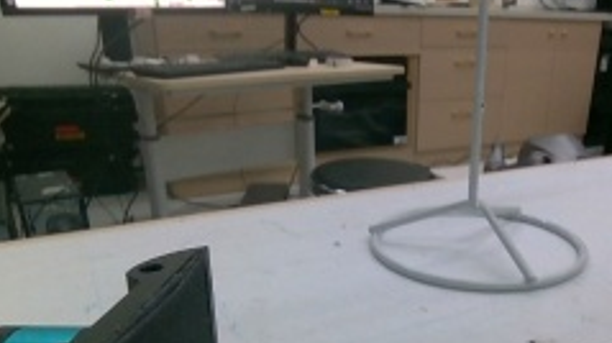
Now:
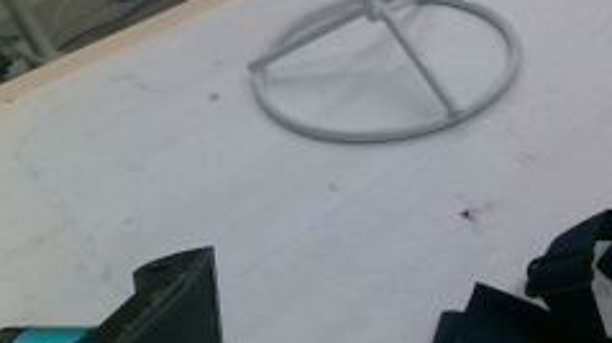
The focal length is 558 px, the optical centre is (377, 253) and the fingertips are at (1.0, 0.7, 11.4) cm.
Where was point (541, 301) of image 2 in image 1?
out of view
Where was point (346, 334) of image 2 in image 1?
out of view
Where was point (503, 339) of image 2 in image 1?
out of view
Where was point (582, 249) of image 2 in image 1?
out of view
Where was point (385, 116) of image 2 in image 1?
[473, 275]
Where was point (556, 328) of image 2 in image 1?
out of view
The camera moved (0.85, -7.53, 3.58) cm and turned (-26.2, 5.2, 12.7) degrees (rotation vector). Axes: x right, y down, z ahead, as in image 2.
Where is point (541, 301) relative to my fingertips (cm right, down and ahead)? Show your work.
Match in image 1: out of view, so can't triangulate
Depth by eye: about 18.0 cm
Right of the camera = (x - centre x) * depth / focal length = (541 - 377) * 18.0 / 558 = 5.3 cm
Down from the camera = (y - centre y) * depth / focal length = (301 - 253) * 18.0 / 558 = 1.5 cm
From the fingertips = (right, down, depth) - fingertips = (5.3, 1.5, 18.0) - (1.0, 0.7, 11.4) = (4.3, 0.8, 6.6) cm
Between the fingers? no
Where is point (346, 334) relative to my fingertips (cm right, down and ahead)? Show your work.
Match in image 1: out of view, so can't triangulate
Depth by eye: about 18.5 cm
Right of the camera = (x - centre x) * depth / focal length = (346 - 377) * 18.5 / 558 = -1.0 cm
Down from the camera = (y - centre y) * depth / focal length = (334 - 253) * 18.5 / 558 = 2.7 cm
From the fingertips = (right, down, depth) - fingertips = (-1.0, 2.7, 18.5) - (1.0, 0.7, 11.4) = (-2.0, 2.0, 7.1) cm
Between the fingers? no
